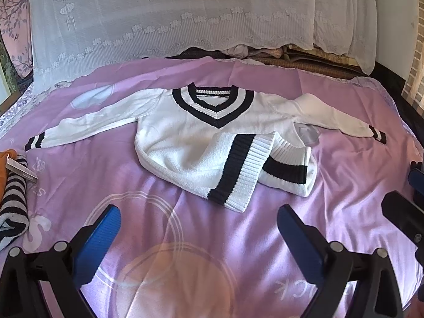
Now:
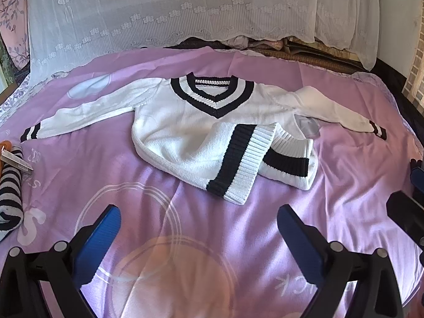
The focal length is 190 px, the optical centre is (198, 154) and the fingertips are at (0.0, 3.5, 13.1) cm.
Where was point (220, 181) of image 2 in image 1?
[221, 190]
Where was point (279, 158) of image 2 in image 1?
[278, 166]
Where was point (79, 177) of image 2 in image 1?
[84, 186]
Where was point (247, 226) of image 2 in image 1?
[248, 233]
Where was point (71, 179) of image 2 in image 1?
[76, 187]
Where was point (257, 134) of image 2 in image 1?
[256, 144]
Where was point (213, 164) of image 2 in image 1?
[214, 173]
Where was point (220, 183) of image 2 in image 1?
[220, 192]
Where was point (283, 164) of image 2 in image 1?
[282, 172]
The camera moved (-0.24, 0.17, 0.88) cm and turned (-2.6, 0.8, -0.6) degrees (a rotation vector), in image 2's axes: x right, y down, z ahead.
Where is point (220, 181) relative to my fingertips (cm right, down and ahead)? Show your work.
Same point in image 1: (221, 190)
Lens distortion: small
Corrected for the turn = (221, 190) rotated by (2.6, -0.8, 0.6) degrees = (218, 181)
Disparity in x = 218 - 220 = -2 px, too small to triangulate
Depth by eye: about 25.1 cm
Right of the camera = (x - centre x) * depth / focal length = (220 - 198) * 25.1 / 190 = 2.9 cm
Down from the camera = (y - centre y) * depth / focal length = (181 - 154) * 25.1 / 190 = 3.6 cm
Offset = (right, down, depth) - fingertips = (2.9, 3.6, 25.1) - (0.0, 3.5, 13.1) = (2.9, 0.1, 12.0) cm
Between the fingers? no
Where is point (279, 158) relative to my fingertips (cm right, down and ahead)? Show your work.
Same point in image 1: (278, 166)
Lens distortion: small
Corrected for the turn = (278, 166) rotated by (2.6, -0.8, 0.6) degrees = (275, 158)
Disparity in x = 275 - 279 = -4 px, too small to triangulate
Depth by eye: about 26.2 cm
Right of the camera: about 11.9 cm
Down from the camera: about 0.6 cm
Offset = (right, down, depth) - fingertips = (11.9, 0.6, 26.2) - (0.0, 3.5, 13.1) = (11.9, -2.9, 13.1) cm
Between the fingers? no
